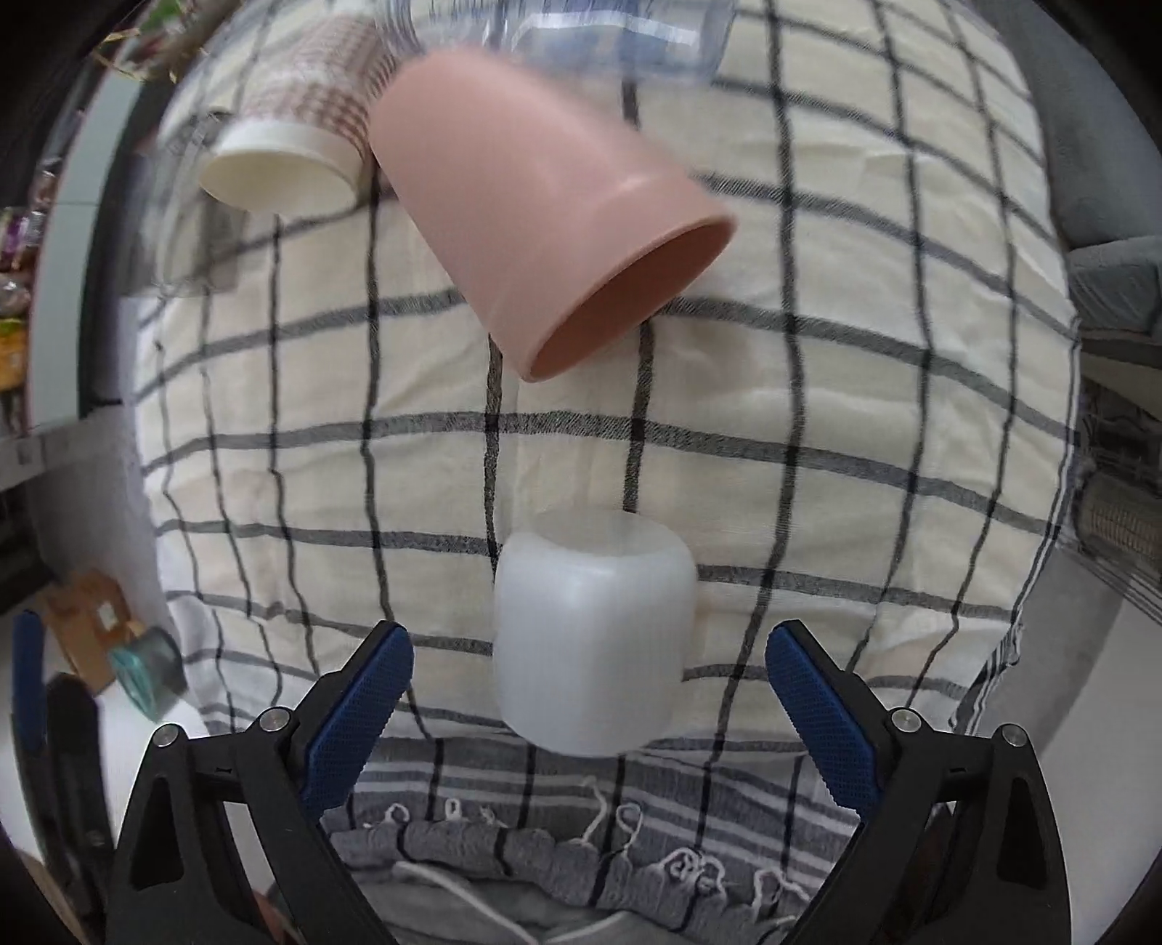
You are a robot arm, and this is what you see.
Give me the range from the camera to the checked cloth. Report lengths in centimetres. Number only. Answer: 14.3
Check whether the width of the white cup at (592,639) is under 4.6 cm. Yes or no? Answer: No.
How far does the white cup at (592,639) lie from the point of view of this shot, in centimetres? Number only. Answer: 11.6
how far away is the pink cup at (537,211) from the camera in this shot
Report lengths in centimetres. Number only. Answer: 8.1
